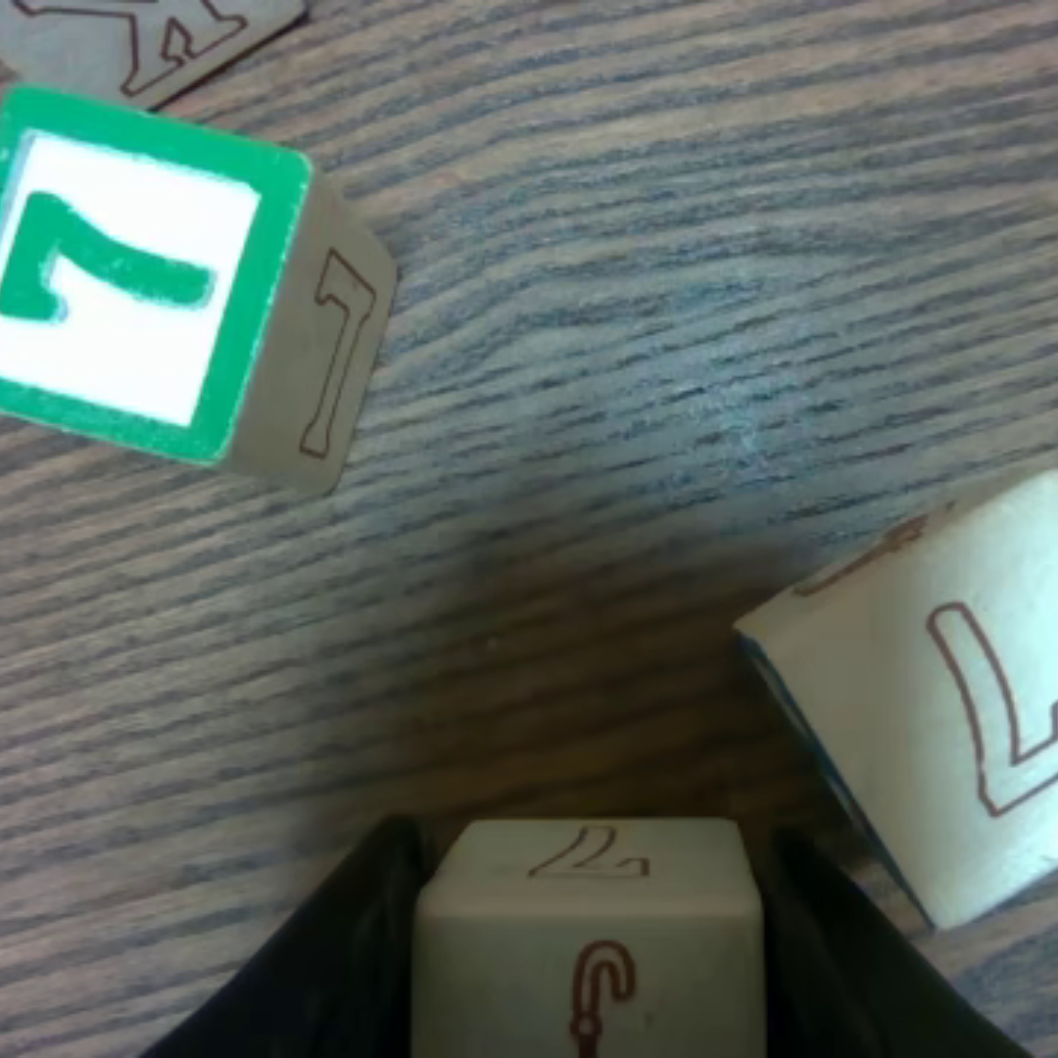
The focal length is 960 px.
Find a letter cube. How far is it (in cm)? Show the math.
Pixel: (166, 307)
Opposite edges: (125, 445), (209, 130)
Span in pixels = √((209 − 125)² + (445 − 130)²) = 326 px
True span ≈ 2.9 cm
Distance = focal length × true span ÷ span in pixels = 960 × 2.9 ÷ 326 = 8.5 cm
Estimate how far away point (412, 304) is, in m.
0.113
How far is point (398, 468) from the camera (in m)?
0.112
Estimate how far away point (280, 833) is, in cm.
11.0
